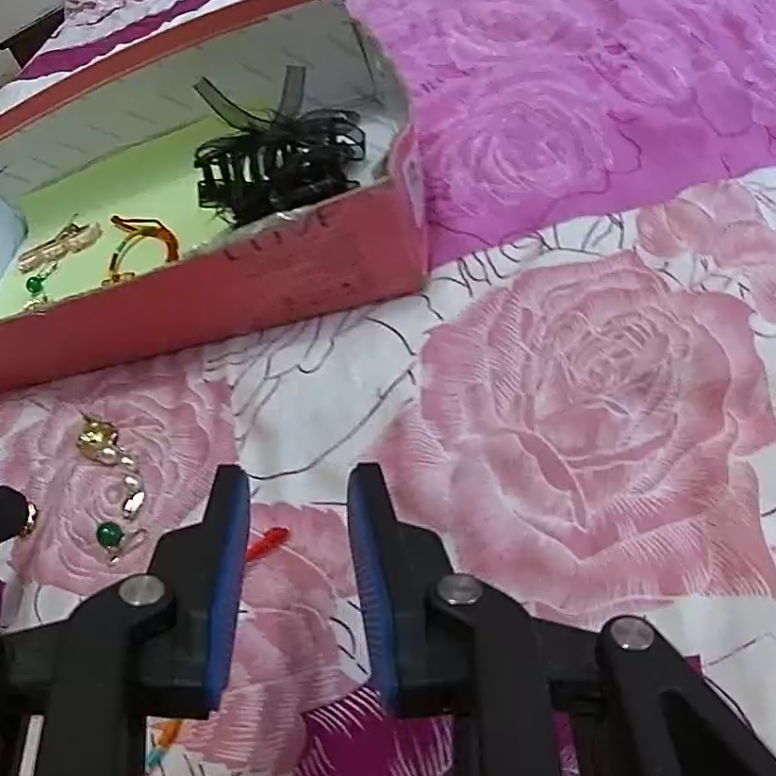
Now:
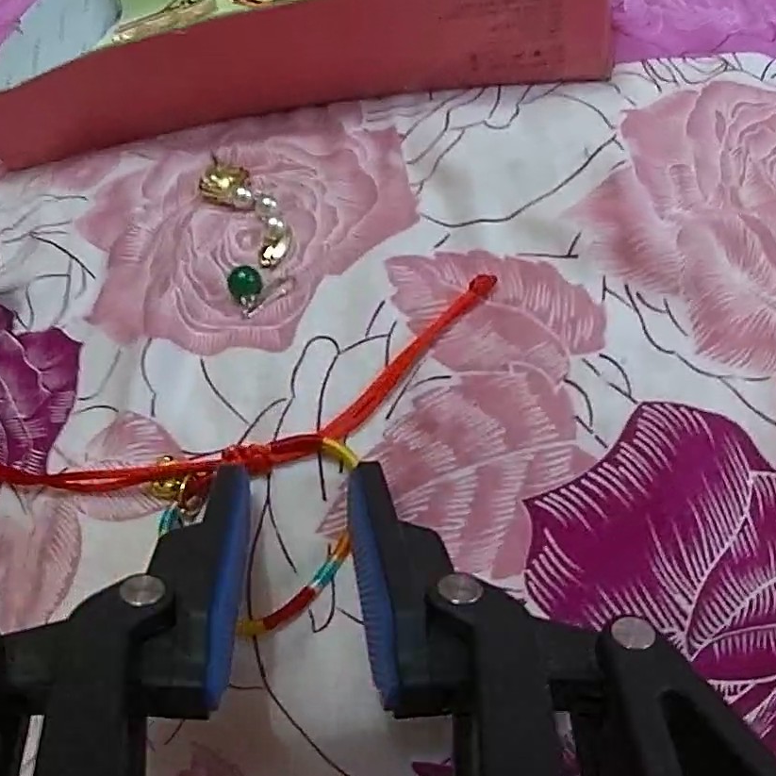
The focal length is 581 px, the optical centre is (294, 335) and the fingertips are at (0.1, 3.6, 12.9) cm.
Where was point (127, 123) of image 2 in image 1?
[27, 374]
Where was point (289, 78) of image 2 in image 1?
[145, 335]
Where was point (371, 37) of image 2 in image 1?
[199, 298]
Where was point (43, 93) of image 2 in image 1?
out of view
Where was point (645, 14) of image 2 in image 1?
[470, 195]
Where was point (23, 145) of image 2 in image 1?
out of view
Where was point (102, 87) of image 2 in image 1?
[1, 348]
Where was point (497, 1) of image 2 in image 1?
[294, 253]
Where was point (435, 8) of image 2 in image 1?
[242, 270]
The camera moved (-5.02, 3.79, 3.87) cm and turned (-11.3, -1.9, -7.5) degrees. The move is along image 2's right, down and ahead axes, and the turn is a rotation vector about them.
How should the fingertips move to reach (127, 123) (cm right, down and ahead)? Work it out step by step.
Same point in image 1: (27, 374)
Lens distortion: too large to triangulate
Depth by eye ≈ 21.8 cm
Right of the camera ≈ -6.8 cm
Down from the camera ≈ -8.6 cm
Offset = (right, down, depth) − fingertips = (-6.8, -8.6, 21.8) − (0.1, 3.6, 12.9) = (-6.9, -12.2, 8.9) cm
Would the fingertips close on that exact spot? no
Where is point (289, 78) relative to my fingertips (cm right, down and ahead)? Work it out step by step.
Same point in image 1: (145, 335)
Lens distortion: too large to triangulate
Depth by eye ≈ 19.0 cm
Right of the camera ≈ -0.2 cm
Down from the camera ≈ -9.0 cm
Offset = (right, down, depth) − fingertips = (-0.2, -9.0, 19.0) − (0.1, 3.6, 12.9) = (-0.3, -12.6, 6.1) cm
Would the fingertips close on that exact spot? no
